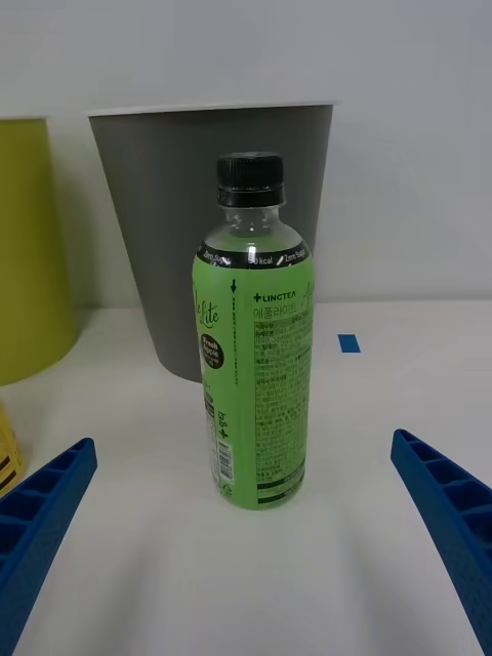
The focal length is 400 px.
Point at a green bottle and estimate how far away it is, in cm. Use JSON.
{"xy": [253, 290], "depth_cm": 18.0}
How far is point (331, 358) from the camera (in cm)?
40.8
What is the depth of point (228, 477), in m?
0.245
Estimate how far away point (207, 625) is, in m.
0.198
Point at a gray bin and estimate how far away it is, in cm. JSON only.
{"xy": [163, 186], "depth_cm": 28.2}
